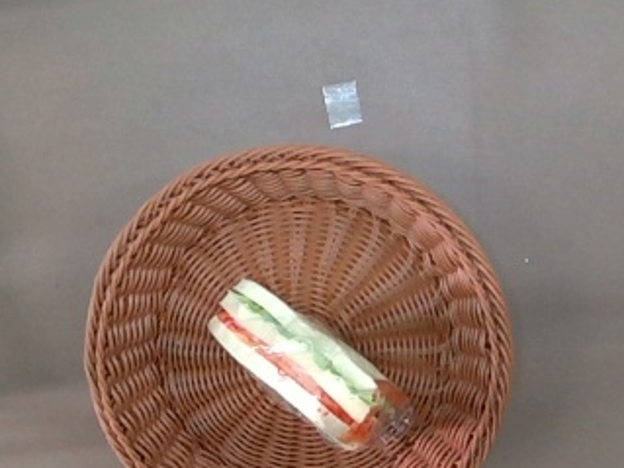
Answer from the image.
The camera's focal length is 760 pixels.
Input: The sandwich at (304, 369) — how wide is it in reality? No need to be exact.
Output: About 5 cm.
Input: What would a ruler say the sandwich at (304, 369) is, lengthwise? No need to be exact.
Output: That's around 17 cm.
Input: How far away from the viewer does the sandwich at (304, 369) sit? No need to be exact.
Output: 48 cm from the camera.
